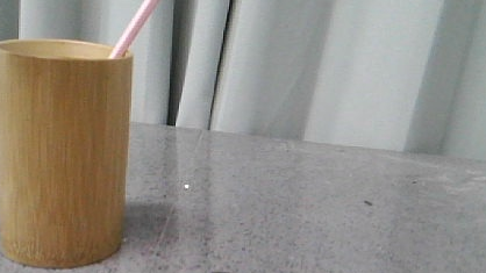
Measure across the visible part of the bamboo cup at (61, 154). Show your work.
True size ≈ 14.8 cm
Edge pixels: (61, 40), (61, 266)
Size in pixels = 266 - 40 = 226 px
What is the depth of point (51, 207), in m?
0.33
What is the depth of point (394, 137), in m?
0.68
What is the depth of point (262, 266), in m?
0.38
